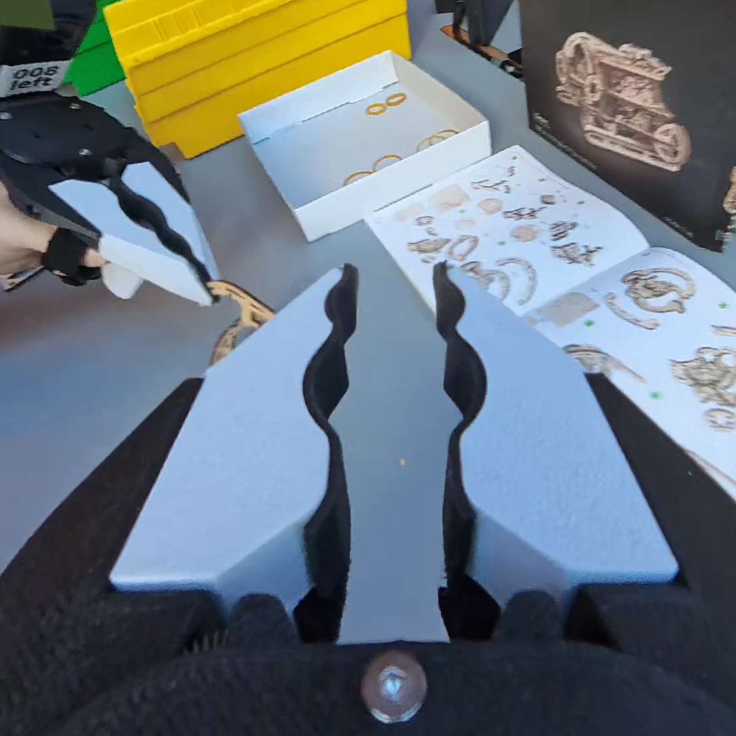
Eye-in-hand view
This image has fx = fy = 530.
Q: The kit box at (656, 56) from the white tray at (360, 146), distance? Roughly is fine.
A: About 27 cm.
Q: The point at (424, 278) from the point at (164, 262), distance? Roughly is fine.
A: About 16 cm.
Q: The point at (683, 251) from the point at (44, 496), distance? Roughly is fine.
A: About 42 cm.
Q: The point at (164, 318) from the point at (587, 431), distance? Roughly is fine.
A: About 38 cm.
Q: Now determine: the point at (683, 251) or the kit box at (656, 56), which is farther from the camera?
A: The point at (683, 251).
Q: With the point at (164, 262) as zero, what's the depth of the point at (44, 496)? Roughly is fine.
A: About 5 cm.
